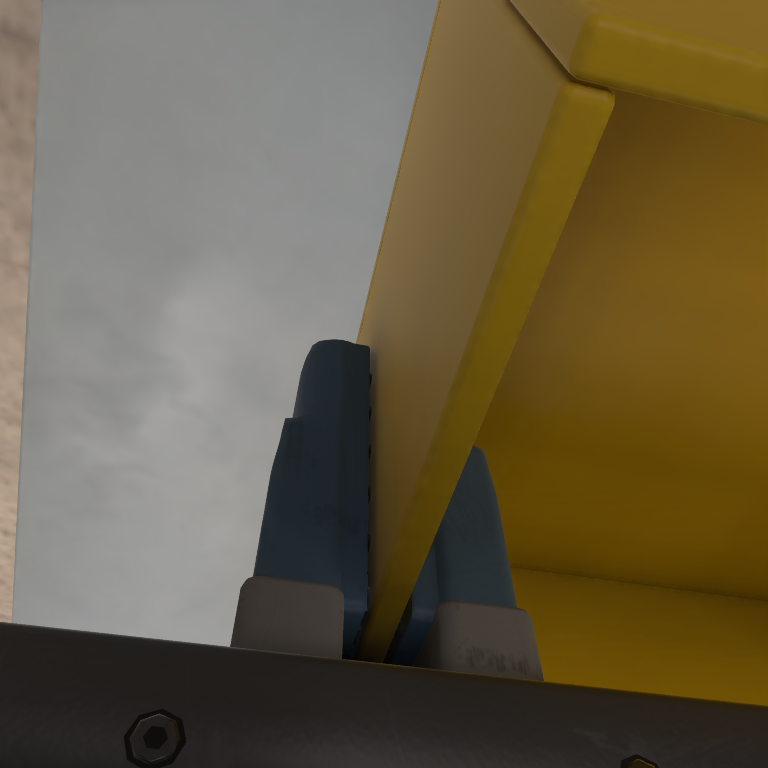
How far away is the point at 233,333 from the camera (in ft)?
0.982

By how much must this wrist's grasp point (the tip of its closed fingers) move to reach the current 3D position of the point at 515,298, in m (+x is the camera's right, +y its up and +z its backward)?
(0.014, 0.015, 0.078)

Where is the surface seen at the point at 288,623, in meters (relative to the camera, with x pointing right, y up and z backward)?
(-0.010, -0.025, -0.073)

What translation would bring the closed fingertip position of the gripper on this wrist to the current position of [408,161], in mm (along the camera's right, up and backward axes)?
(8, 45, 17)

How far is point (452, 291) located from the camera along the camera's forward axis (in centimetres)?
6.5

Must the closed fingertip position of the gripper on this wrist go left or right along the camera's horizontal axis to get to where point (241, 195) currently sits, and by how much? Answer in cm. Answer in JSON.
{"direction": "left", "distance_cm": 5.0}

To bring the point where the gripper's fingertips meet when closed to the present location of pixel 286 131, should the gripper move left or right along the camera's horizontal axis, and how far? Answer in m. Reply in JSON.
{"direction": "left", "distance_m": 0.031}

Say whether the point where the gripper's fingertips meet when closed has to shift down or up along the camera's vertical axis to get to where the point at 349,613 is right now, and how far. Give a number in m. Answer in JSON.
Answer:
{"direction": "down", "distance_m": 0.018}

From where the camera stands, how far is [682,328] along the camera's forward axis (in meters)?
0.147

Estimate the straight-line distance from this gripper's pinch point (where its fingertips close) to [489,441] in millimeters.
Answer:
47

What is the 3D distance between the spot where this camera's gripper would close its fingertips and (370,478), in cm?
3.4

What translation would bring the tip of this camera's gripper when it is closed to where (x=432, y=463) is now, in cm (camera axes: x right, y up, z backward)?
(0.8, 0.0, 6.6)

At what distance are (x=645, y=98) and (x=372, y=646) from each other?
3.88 inches

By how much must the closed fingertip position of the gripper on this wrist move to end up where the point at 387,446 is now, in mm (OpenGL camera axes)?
(4, 0, 44)

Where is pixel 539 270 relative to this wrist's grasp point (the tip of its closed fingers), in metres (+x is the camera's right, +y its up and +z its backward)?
(0.016, 0.017, 0.079)

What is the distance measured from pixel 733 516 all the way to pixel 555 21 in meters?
0.171

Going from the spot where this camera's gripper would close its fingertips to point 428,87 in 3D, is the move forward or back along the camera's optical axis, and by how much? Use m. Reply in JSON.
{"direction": "back", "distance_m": 0.026}

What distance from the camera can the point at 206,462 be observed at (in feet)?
1.143

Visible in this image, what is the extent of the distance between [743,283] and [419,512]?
0.345 feet

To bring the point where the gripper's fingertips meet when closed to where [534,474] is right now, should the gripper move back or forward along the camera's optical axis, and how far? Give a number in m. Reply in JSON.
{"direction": "forward", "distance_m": 0.043}
